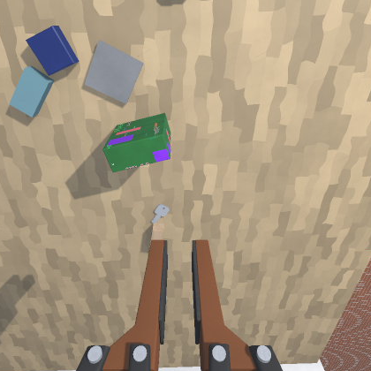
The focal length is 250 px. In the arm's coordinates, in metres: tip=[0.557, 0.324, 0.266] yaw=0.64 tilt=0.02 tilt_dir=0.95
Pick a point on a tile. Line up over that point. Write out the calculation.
Tile: at (113, 72)
Where the gripper would land: (175, 115)
Offset right in the picture ~ -0.078 m
Offset up in the picture ~ 0.059 m
Picture right, in the arm's axes = (cos(yaw), sin(yaw)) = (cos(0.64), sin(0.64)) = (0.802, 0.597)
Picture up, in the arm's axes = (-sin(yaw), cos(yaw)) = (-0.597, 0.802)
Move = offset right * picture right + offset up * picture up = -0.078 * (0.802, 0.597) + 0.059 * (-0.597, 0.802) = (-0.098, 0.001) m
Target = tip + move = (0.557, 0.324) + (-0.098, 0.001) = (0.459, 0.325) m
Distance to move = sqrt((-0.098)**2 + 0.001**2) = 0.098 m
Lined up to begin with (within 0.02 m)? 0.098 >= 0.02, so no
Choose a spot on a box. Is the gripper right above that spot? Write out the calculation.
Box: at (139, 143)
Where the gripper would land: (175, 115)
Offset right in the picture ~ -0.041 m
Offset up in the picture ~ -0.005 m
Picture right, in the arm's axes = (cos(yaw), sin(yaw)) = (cos(0.64), sin(0.64)) = (0.802, 0.597)
Picture up, in the arm's axes = (-sin(yaw), cos(yaw)) = (-0.597, 0.802)
Move = offset right * picture right + offset up * picture up = -0.041 * (0.802, 0.597) + (-0.005) * (-0.597, 0.802) = (-0.030, -0.028) m
Target = tip + move = (0.557, 0.324) + (-0.030, -0.028) = (0.527, 0.296) m
Distance to move = sqrt((-0.030)**2 + (-0.028)**2) = 0.041 m
Lined up (within 0.02 m)? 0.041 >= 0.02, so no
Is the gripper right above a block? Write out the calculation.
Block: at (52, 49)
Where the gripper would land: (175, 115)
Offset right in the picture ~ -0.143 m
Offset up in the picture ~ 0.086 m
Picture right, in the arm's axes = (cos(yaw), sin(yaw)) = (cos(0.64), sin(0.64)) = (0.802, 0.597)
Picture up, in the arm's axes = (-sin(yaw), cos(yaw)) = (-0.597, 0.802)
Move = offset right * picture right + offset up * picture up = -0.143 * (0.802, 0.597) + 0.086 * (-0.597, 0.802) = (-0.166, -0.016) m
Target = tip + move = (0.557, 0.324) + (-0.166, -0.016) = (0.391, 0.308) m
Distance to move = sqrt((-0.166)**2 + (-0.016)**2) = 0.167 m
Lined up (within 0.02 m)? 0.167 >= 0.02, so no
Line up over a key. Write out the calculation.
Key: at (160, 212)
Where the gripper would land: (175, 115)
Offset right in the picture ~ -0.028 m
Offset up in the picture ~ -0.168 m
Picture right, in the arm's axes = (cos(yaw), sin(yaw)) = (cos(0.64), sin(0.64)) = (0.802, 0.597)
Picture up, in the arm's axes = (-sin(yaw), cos(yaw)) = (-0.597, 0.802)
Move = offset right * picture right + offset up * picture up = -0.028 * (0.802, 0.597) + (-0.168) * (-0.597, 0.802) = (0.078, -0.151) m
Target = tip + move = (0.557, 0.324) + (0.078, -0.151) = (0.635, 0.173) m
Distance to move = sqrt(0.078**2 + (-0.151)**2) = 0.170 m
Lined up to begin with (within 0.02 m)? 0.170 >= 0.02, so no
